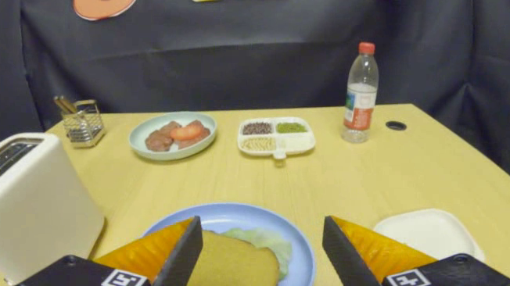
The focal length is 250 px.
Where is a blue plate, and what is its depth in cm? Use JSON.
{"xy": [223, 216], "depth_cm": 30.5}
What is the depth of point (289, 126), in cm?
58.7
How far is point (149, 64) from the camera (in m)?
0.742
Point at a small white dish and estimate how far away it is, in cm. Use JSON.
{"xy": [178, 116], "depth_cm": 62.6}
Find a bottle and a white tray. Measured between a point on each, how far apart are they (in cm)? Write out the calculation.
Bottle: at (362, 80), depth ≈ 48.1 cm
White tray: at (292, 144), depth ≈ 51.1 cm
Difference in the image plane ≈ 20.4 cm
Depth difference = 51.1 - 48.1 = 3.0 cm
Straight-line distance = sqrt(difference in the image plane^2 + depth difference^2) = sqrt(20.4^2 + 3.0^2) = 20.6 cm
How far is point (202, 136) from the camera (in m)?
0.535
